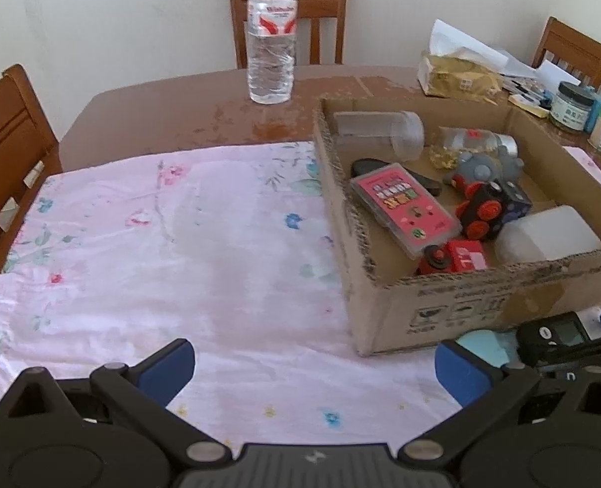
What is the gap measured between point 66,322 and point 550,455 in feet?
0.98

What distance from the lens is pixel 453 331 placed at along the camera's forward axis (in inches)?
8.73

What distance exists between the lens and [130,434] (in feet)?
0.20

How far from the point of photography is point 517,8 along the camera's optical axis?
1.12m

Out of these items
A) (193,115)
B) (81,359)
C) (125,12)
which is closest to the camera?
(81,359)

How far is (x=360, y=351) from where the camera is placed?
0.23 metres

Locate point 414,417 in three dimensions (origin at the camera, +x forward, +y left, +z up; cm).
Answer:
(20.1, -6.9, -10.6)

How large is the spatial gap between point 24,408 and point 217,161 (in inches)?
13.50

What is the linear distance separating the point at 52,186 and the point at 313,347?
0.36 m

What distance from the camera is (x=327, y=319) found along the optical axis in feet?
0.82

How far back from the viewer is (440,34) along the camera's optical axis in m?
0.49

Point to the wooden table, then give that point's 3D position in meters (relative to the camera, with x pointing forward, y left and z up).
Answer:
(160, 110), at (0.501, 0.210, 0.200)

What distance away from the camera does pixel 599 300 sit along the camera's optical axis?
9.32 inches

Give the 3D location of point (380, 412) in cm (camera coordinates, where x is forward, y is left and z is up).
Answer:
(20.5, -4.8, -10.2)

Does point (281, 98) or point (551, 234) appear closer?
point (551, 234)

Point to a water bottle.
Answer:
(270,28)

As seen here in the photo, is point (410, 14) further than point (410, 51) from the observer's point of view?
No

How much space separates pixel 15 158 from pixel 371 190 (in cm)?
48.0

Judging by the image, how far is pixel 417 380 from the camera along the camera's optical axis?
0.22 meters
